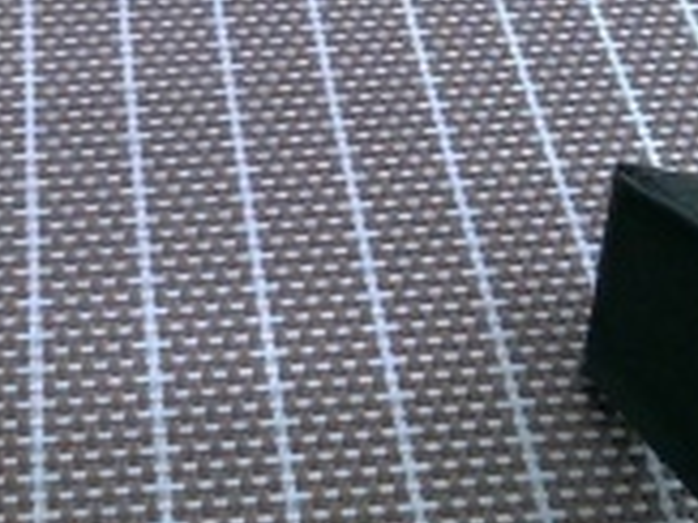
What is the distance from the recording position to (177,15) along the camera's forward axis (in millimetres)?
120

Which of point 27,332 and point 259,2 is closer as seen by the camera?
point 27,332

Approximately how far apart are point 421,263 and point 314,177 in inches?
0.63

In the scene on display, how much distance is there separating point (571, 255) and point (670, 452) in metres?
0.03

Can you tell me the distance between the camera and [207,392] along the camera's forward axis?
101 mm

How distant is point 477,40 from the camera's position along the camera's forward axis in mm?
127

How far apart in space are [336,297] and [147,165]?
28mm

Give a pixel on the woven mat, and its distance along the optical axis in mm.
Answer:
(241, 40), 120 mm

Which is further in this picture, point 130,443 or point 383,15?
point 383,15

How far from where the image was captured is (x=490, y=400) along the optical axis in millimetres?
107

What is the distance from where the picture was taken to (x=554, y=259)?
0.378 ft

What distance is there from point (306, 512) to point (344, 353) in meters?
0.02

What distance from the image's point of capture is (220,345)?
104mm

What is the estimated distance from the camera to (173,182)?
0.363ft

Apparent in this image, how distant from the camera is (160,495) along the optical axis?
0.10m

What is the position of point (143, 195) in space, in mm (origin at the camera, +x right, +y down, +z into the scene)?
(-25, -8, 109)

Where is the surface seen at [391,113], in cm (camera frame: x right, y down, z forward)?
(0.5, -1.9, 12.0)
